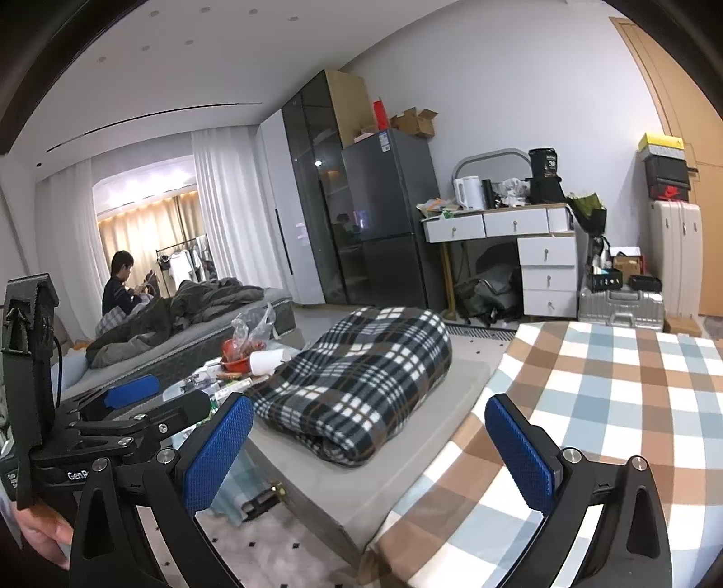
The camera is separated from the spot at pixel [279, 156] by 245 cm.
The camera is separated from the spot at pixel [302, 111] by 206 cm.
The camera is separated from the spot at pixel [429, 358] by 38 cm.
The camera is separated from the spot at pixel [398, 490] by 27 cm.
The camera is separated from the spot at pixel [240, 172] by 265 cm.
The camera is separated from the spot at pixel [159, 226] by 312 cm.
